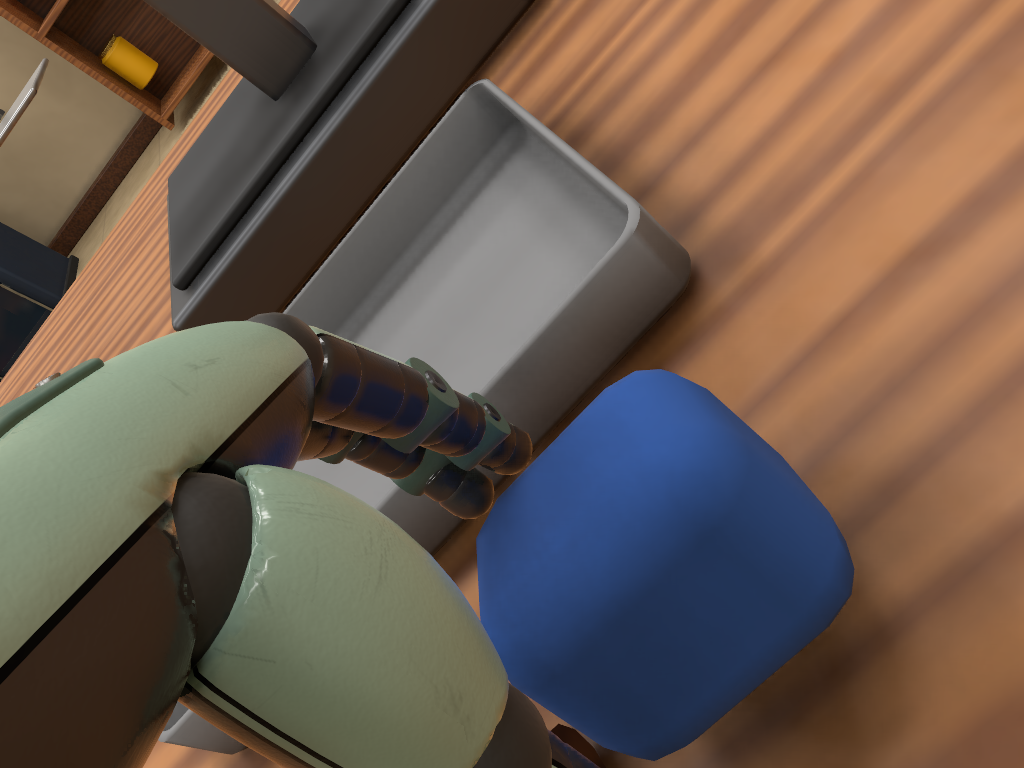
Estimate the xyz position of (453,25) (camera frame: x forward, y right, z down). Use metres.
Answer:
(0.367, -0.026, -0.161)

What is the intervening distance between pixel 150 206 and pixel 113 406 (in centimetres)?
74.0

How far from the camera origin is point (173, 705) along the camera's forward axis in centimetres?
6.8

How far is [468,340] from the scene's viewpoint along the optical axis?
0.284 meters

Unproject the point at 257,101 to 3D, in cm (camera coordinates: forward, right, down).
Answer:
(44.9, -14.0, -15.5)

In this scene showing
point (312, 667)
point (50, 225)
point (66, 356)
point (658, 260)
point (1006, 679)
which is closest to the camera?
point (312, 667)

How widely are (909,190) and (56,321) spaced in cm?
81.1

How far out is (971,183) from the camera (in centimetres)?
18.1

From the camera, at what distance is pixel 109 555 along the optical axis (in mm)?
64

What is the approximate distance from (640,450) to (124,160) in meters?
5.856

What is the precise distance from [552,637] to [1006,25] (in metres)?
0.178

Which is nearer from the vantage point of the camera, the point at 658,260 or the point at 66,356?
the point at 658,260

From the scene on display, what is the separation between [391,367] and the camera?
5.53 inches

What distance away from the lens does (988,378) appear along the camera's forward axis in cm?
16.0

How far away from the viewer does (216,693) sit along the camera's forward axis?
7.4 cm

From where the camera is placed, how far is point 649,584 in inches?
5.05

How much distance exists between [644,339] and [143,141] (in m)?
5.726

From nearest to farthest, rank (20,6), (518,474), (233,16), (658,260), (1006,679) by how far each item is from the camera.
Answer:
(1006,679), (658,260), (518,474), (233,16), (20,6)

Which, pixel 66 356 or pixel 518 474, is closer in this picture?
pixel 518 474

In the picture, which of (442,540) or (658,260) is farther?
(442,540)

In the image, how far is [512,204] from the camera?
12.00 inches

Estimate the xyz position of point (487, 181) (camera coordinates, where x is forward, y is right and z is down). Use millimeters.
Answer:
(326, -10, -81)

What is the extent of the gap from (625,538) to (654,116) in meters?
0.187
